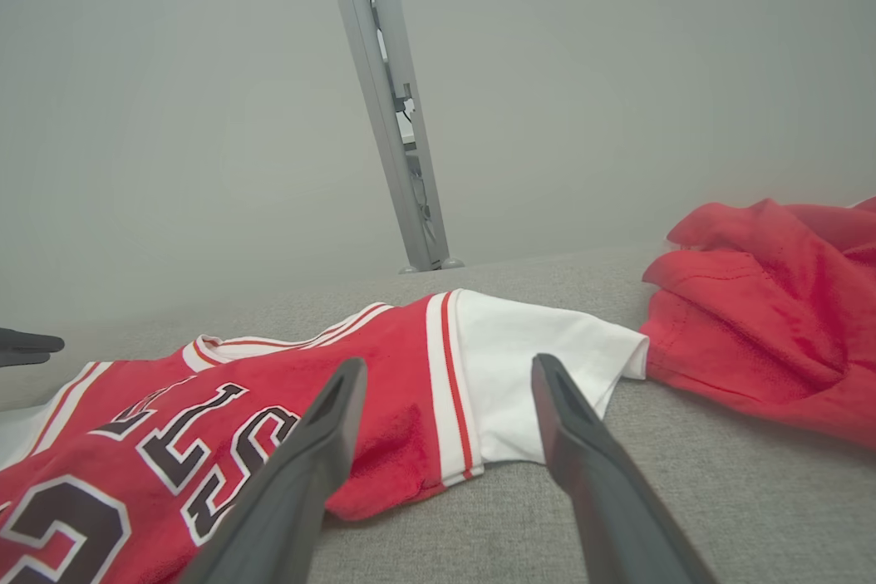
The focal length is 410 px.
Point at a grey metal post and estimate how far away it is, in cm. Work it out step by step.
Position in the image: (397, 140)
Opposite edges: (375, 139), (424, 127)
Size in pixels = sqrt((424 - 375)**2 + (139 - 127)**2) = 50 px
Actual size ~ 7.1 cm
Depth = focal length * actual size / size in pixels = 410 * 7.1 / 50 = 58.2 cm
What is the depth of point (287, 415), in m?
0.20
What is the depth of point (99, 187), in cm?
61.1
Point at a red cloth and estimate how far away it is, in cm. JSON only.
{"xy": [825, 332], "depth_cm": 18.2}
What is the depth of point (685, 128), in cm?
50.4
